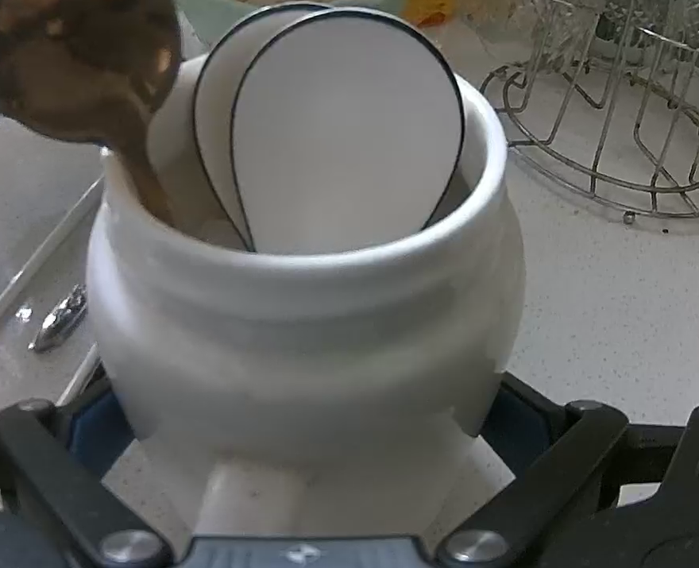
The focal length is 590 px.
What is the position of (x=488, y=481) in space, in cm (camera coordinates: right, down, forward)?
(4.4, 6.1, 17.1)

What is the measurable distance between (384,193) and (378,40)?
0.98 inches

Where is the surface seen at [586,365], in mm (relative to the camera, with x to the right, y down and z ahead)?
(92, 33, 213)

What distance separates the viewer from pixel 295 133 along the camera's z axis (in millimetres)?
90

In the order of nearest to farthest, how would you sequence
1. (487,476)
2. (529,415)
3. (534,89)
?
1. (529,415)
2. (487,476)
3. (534,89)

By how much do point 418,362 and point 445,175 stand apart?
0.03m

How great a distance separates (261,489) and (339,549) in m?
0.03

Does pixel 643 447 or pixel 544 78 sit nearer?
pixel 643 447

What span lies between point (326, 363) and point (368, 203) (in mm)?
29

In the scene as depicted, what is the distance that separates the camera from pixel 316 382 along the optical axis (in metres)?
0.08

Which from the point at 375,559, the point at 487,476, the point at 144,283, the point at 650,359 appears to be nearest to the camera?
the point at 375,559

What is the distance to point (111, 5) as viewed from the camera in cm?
6.6

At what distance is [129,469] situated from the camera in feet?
0.56

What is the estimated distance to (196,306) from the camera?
0.07 meters

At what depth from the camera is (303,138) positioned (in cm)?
9.1

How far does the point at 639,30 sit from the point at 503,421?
29.0cm

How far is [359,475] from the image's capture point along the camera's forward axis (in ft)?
0.29

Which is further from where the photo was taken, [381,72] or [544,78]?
[544,78]

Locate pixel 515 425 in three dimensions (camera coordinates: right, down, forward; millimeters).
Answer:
(32, 27, 106)

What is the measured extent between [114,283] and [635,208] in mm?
273

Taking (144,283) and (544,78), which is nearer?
(144,283)

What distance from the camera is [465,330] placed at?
0.08m

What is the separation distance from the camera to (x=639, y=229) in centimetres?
26.8
